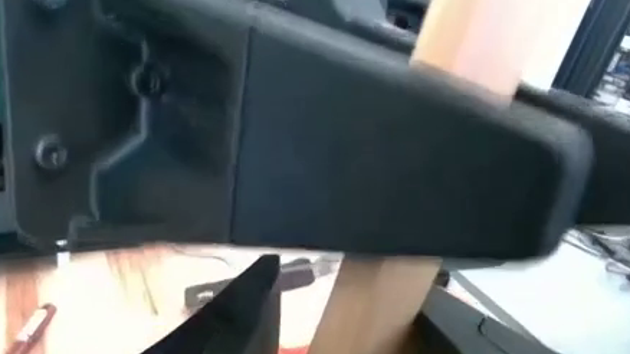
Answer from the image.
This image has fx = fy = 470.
The estimated depth of the handle at column 347, row 344 from the camera is seven centimetres.
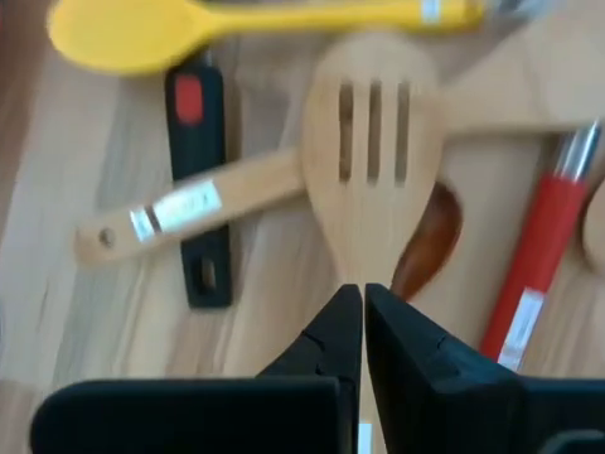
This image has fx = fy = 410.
The estimated depth of the slotted wooden spatula at column 371, row 150 from the camera is eighteen centimetres.
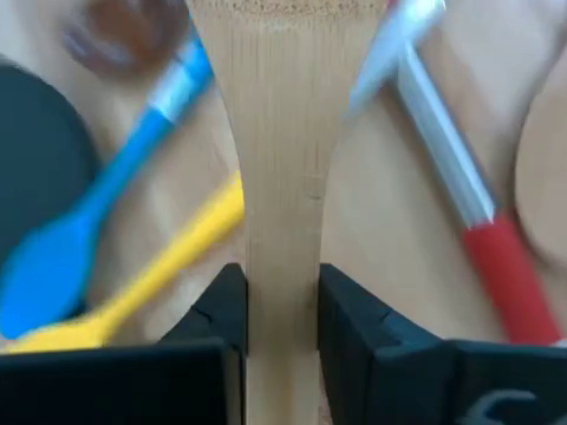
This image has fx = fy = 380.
The estimated depth of the blue spoon at column 76, row 241 from the camera is eighteen centimetres.
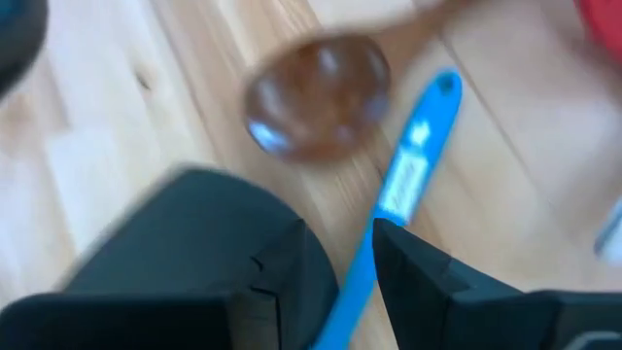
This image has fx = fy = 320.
The estimated depth of the spot at pixel column 501, row 68 from the camera is fourteen centimetres.
